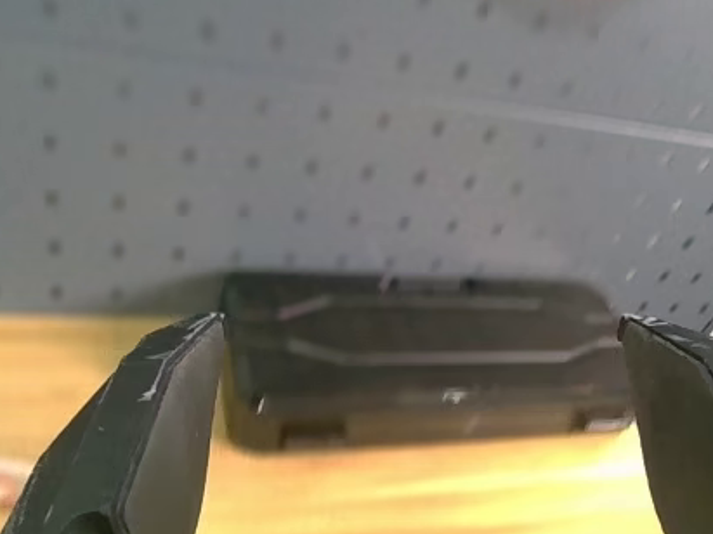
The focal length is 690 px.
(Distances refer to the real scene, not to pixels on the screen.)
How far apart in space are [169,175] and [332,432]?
113mm

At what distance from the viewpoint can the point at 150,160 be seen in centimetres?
25.2

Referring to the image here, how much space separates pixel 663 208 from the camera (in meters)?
0.328

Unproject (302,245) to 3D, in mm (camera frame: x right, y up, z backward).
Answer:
(-22, 9, -290)

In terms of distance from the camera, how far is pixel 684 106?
29.2 cm

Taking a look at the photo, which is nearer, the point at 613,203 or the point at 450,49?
the point at 450,49

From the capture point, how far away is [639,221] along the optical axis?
32.9cm

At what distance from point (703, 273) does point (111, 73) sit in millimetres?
309

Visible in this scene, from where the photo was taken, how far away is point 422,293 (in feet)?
0.991

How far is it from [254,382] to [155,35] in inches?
4.76

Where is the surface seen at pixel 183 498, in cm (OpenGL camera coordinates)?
(-2.4, -3.2, -9.4)

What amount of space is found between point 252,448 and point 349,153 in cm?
11.8

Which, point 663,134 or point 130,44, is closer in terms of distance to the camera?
point 130,44

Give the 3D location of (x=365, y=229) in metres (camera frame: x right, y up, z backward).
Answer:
(0.004, 0.016, -0.293)

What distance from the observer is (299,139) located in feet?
0.853

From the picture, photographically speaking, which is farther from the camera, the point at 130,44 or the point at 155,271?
the point at 155,271

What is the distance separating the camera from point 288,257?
293 mm

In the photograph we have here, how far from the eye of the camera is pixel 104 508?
7.2 cm

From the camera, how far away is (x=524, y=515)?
0.265 metres

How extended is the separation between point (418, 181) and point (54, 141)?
138 mm

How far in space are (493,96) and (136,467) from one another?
22.4cm
